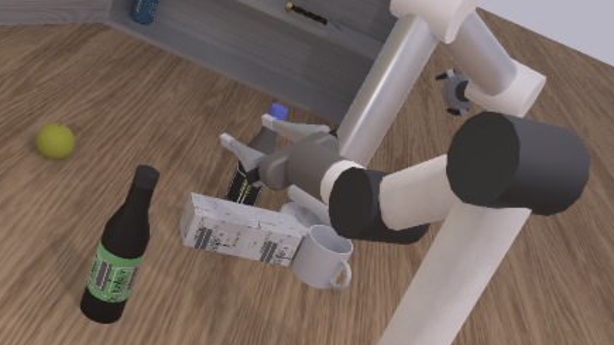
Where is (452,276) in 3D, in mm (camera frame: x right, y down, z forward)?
(120, 87, 598)

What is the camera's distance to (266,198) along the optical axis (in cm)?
144.5

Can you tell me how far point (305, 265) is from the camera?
48.26 inches

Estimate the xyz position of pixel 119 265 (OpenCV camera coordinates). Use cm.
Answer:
(-24.3, 11.9, 89.1)

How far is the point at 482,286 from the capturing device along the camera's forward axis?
0.606 metres

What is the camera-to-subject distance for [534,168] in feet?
1.790

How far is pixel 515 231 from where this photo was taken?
0.588 m

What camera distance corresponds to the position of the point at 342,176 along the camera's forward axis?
0.748m

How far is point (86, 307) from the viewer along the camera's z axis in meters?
0.927

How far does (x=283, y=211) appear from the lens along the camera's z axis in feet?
4.436
